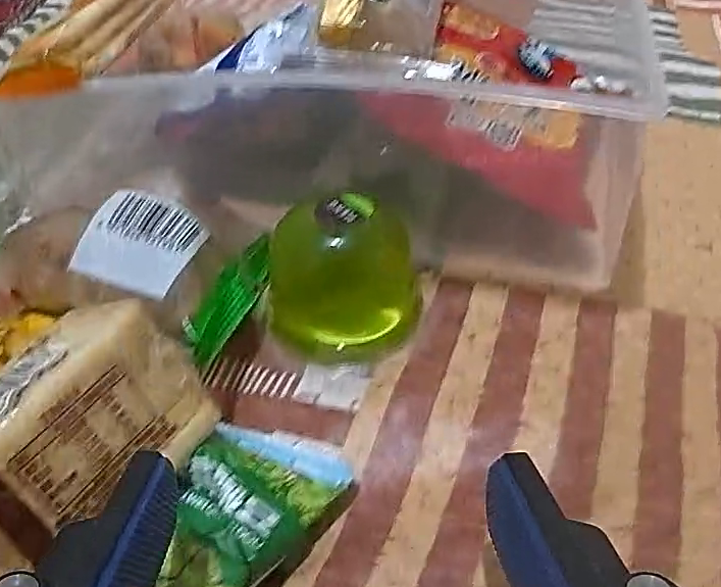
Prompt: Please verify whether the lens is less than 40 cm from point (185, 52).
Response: Yep

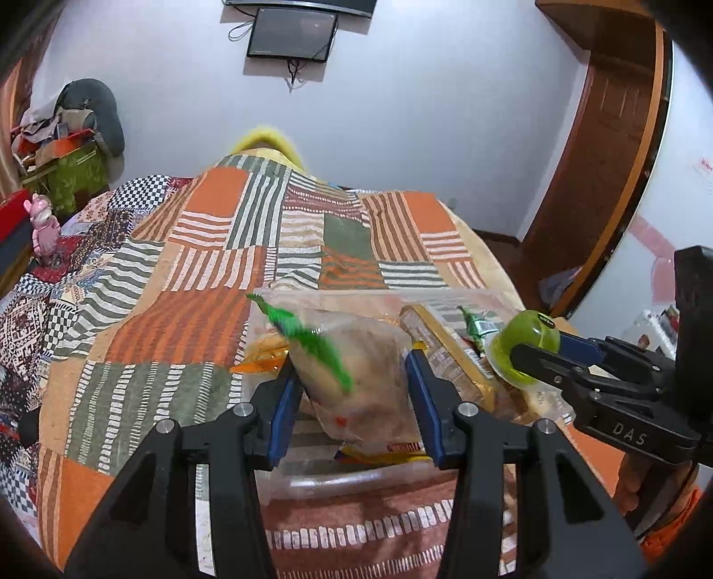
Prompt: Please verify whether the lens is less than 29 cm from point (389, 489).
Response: Yep

